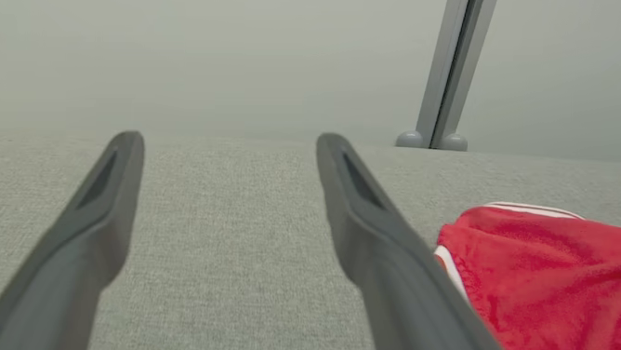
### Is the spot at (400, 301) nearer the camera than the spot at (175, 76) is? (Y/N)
Y

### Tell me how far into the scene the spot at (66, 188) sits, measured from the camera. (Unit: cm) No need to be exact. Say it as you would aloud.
Thirty-three centimetres

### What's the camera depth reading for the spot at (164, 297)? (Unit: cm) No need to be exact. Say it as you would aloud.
Twenty-five centimetres

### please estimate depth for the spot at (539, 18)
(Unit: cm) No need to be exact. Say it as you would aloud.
Sixty-seven centimetres

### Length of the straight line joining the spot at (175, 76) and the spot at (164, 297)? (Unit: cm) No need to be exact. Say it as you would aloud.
Forty-nine centimetres

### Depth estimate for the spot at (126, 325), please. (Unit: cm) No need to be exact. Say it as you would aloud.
Twenty-four centimetres

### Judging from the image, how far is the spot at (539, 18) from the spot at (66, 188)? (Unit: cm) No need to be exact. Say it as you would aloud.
Sixty-five centimetres

